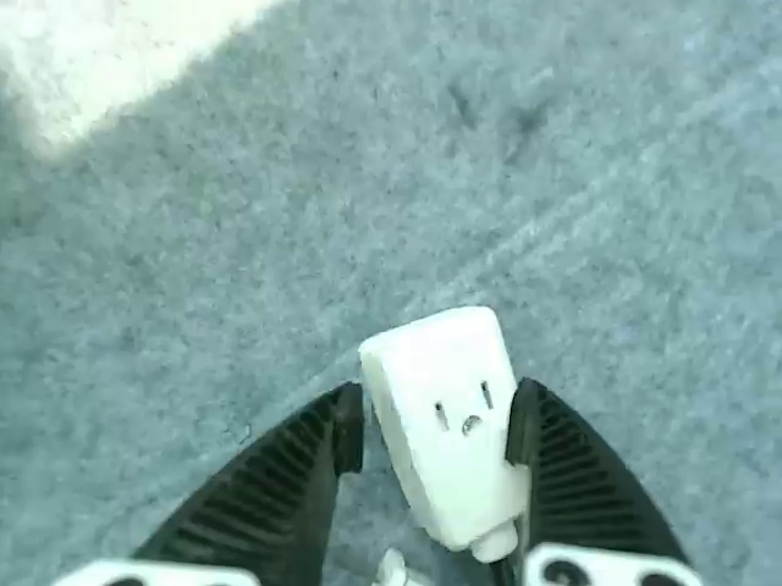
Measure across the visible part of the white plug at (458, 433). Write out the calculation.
Physical size ≈ 6.0 cm
Edge pixels: (421, 320), (500, 558)
Apparent size = √((500 − 421)² + (558 − 320)²) = 251 px
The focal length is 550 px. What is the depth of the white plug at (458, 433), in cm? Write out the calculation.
Distance from the camera = focal length × physical size / apparent size = 550 × 6.0 / 251 = 13.1 cm
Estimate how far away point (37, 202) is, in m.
0.137
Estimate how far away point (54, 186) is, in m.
0.140
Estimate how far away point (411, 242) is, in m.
0.145
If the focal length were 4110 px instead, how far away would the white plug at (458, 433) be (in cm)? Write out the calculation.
Distance from the camera = focal length × physical size / apparent size = 4110 × 6.0 / 251 = 98.2 cm
